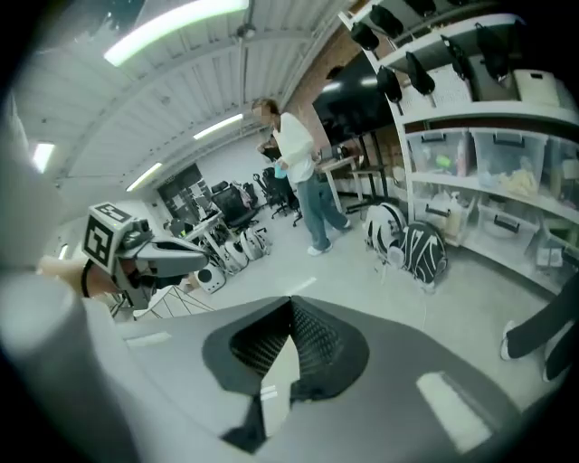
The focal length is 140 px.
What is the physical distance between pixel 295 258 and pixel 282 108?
3697 mm

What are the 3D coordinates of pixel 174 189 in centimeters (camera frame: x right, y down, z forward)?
(-414.7, -143.0, 385.5)

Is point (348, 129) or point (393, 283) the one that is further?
point (348, 129)

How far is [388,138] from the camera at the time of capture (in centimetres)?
126.4

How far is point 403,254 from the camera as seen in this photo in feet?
2.668

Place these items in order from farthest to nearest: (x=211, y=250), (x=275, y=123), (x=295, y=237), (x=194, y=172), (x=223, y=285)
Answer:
(x=194, y=172)
(x=211, y=250)
(x=295, y=237)
(x=223, y=285)
(x=275, y=123)

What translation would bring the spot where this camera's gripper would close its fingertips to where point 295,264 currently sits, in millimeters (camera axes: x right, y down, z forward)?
(53, 337, 1391)

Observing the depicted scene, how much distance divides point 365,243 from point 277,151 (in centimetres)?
216.8

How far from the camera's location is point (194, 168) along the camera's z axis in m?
3.872

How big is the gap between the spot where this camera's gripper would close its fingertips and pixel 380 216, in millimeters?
1108

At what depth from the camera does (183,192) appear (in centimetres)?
396.8

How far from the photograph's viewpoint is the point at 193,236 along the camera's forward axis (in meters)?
1.593

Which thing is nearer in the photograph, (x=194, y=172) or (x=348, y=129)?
(x=348, y=129)

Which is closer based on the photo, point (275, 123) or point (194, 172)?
point (275, 123)

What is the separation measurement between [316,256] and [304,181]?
80.9 centimetres

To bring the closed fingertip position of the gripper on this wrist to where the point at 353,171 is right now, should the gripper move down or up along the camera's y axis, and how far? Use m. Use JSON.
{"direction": "up", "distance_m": 0.786}

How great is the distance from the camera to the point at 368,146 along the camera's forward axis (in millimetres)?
1594

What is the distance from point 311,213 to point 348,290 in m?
0.739

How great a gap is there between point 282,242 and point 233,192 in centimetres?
142.0

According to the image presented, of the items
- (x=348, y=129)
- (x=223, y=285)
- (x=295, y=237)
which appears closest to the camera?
(x=348, y=129)

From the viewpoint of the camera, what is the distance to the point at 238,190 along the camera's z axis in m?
2.593

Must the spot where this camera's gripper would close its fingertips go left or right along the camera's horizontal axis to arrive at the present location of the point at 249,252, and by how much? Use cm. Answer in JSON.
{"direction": "left", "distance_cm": 57.9}

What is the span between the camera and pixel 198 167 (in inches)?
152.78

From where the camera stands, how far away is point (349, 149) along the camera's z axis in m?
1.888

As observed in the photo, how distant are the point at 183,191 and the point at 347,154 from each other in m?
5.117

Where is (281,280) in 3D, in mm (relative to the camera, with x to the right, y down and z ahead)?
(-98, 529, 1358)

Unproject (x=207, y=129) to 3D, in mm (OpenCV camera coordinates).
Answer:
(-1779, -2131, 2247)
